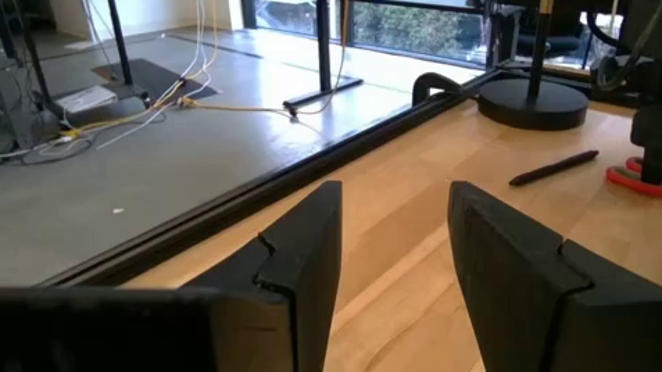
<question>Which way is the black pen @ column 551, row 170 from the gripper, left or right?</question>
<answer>Relative to the end effector, the black pen @ column 551, row 170 falls on the right.</answer>
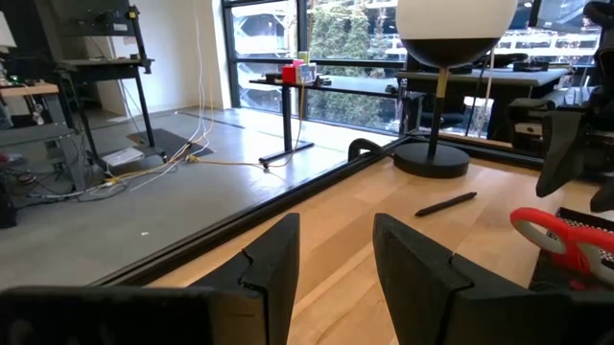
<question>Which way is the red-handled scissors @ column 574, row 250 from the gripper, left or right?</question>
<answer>Relative to the end effector, the red-handled scissors @ column 574, row 250 falls on the right.</answer>
